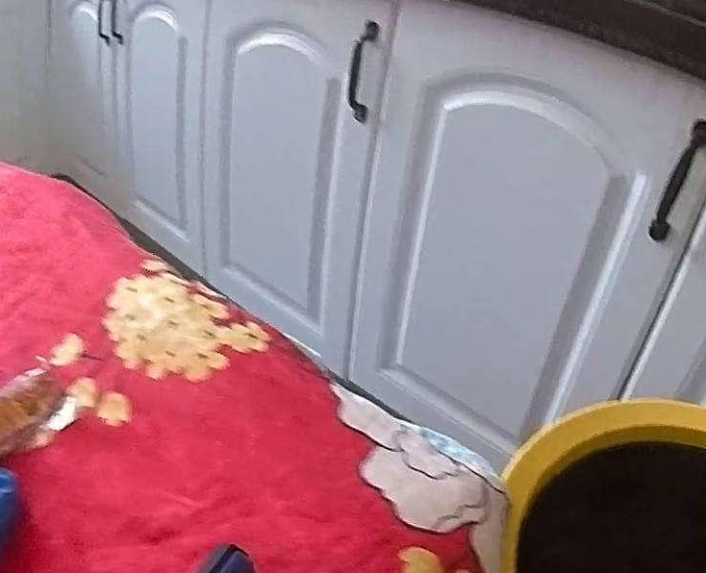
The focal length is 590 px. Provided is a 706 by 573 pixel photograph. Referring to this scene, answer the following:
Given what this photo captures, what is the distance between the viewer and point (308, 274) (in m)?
0.921

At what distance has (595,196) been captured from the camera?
0.545 meters

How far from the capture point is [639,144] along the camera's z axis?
1.625 feet

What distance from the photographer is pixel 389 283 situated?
2.620 ft

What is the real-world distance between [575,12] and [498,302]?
34.3cm

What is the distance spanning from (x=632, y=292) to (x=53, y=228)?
515 millimetres

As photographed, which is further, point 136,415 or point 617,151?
point 617,151

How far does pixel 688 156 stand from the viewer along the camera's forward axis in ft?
1.471

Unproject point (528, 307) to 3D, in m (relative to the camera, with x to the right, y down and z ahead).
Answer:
(0.197, 0.021, 0.650)

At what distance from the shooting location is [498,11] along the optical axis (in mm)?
549

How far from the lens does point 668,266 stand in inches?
20.16

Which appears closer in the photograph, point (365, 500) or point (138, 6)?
point (365, 500)

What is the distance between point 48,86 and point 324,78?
1117mm

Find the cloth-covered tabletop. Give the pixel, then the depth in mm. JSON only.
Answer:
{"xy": [222, 472], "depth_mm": 215}

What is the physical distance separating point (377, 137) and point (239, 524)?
594 millimetres

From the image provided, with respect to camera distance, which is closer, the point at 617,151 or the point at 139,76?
the point at 617,151

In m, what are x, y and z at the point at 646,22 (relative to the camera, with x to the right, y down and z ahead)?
(0.236, -0.242, 0.435)

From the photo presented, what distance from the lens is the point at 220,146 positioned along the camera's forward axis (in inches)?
38.28
